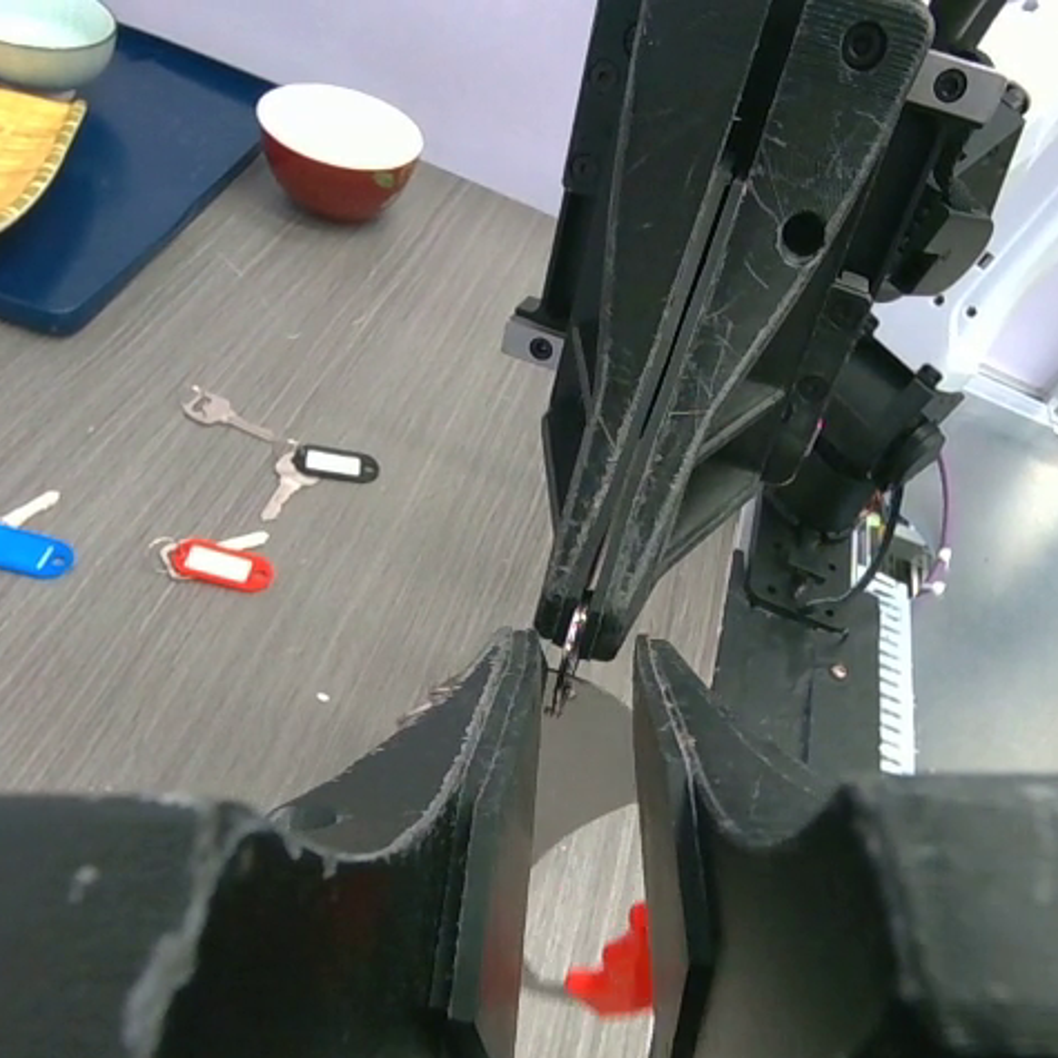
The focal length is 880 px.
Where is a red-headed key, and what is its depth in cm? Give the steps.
Pixel: (234, 569)
Endpoints: (170, 553), (270, 577)
Size in the image = √((270 - 170)² + (577 - 553)²) = 103 px
Real size ≈ 4.9 cm
Depth = focal length · real size / size in the image = 880 · 4.9 / 103 = 41.9 cm
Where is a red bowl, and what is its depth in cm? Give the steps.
Pixel: (368, 165)
Endpoints: (259, 117), (405, 182)
Size in the image = √((405 - 259)² + (182 - 117)²) = 160 px
Real size ≈ 10.9 cm
Depth = focal length · real size / size in the image = 880 · 10.9 / 160 = 60.0 cm
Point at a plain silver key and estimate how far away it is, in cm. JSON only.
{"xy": [210, 410], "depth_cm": 50.6}
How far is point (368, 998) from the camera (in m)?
0.05
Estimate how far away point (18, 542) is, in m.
0.41
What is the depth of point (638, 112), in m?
0.15
